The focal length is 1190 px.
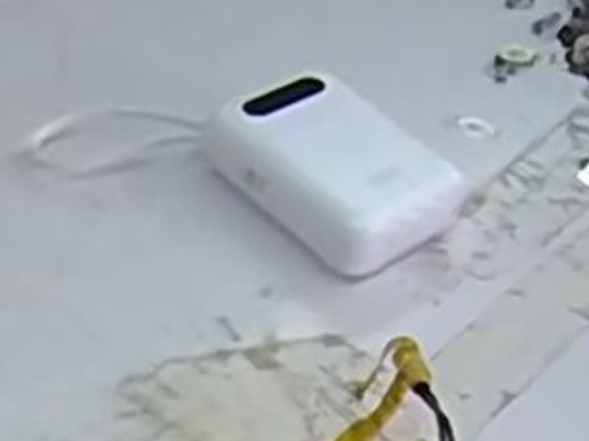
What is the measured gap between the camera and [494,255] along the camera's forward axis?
516 millimetres

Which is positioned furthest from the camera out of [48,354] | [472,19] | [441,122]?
[472,19]

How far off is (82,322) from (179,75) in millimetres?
176

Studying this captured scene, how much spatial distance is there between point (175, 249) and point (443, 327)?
0.119 metres

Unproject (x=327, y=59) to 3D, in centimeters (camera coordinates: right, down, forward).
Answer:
(1.8, -8.6, 63.2)

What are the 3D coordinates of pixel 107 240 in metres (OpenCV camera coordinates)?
(-0.079, 0.008, 0.505)

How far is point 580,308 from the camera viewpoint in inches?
19.34

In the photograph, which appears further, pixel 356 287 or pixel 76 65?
pixel 76 65

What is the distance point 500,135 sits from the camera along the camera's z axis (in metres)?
0.583

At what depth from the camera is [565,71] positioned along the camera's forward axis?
2.076ft

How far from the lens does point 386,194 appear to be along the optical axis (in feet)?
1.625

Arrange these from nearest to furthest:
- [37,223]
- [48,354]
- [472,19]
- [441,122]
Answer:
[48,354], [37,223], [441,122], [472,19]

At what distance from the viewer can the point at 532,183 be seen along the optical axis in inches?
21.88

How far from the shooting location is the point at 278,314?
481 mm

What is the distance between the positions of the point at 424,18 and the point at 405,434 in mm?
314

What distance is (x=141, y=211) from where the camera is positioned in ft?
1.708

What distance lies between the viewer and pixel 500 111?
59.9 cm

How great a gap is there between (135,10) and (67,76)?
80 millimetres

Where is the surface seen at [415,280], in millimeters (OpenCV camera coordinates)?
(51, 25, 498)

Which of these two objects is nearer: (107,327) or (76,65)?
(107,327)

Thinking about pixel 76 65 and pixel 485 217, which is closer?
pixel 485 217

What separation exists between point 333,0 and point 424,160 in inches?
7.64

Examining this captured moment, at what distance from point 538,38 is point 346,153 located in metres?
0.200
